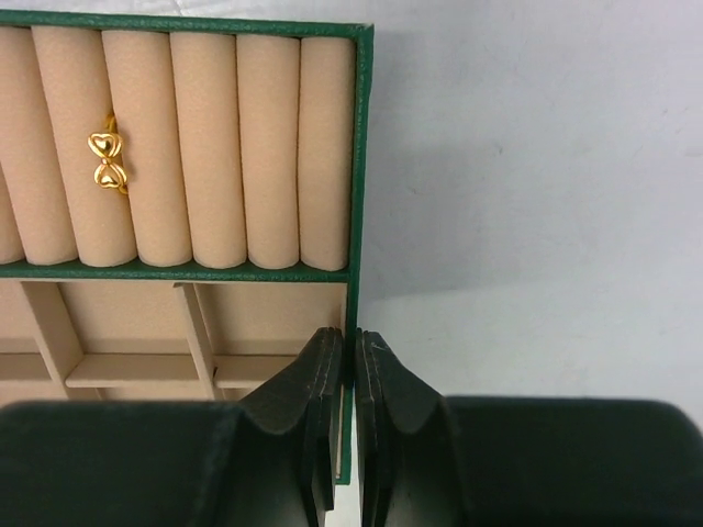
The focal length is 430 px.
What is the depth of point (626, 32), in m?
0.139
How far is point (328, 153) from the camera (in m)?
0.117
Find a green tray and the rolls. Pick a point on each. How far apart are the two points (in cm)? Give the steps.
Green tray: pixel (363, 165), depth ≈ 12.0 cm
Rolls: pixel (210, 144), depth ≈ 11.6 cm
Offset across the image ≈ 4.2 cm
Depth offset = 12.0 - 11.6 = 0.4 cm
Distance = √(offset across the image² + depth offset²) = √(4.2² + 0.4²) = 4.2 cm
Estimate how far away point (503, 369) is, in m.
0.193
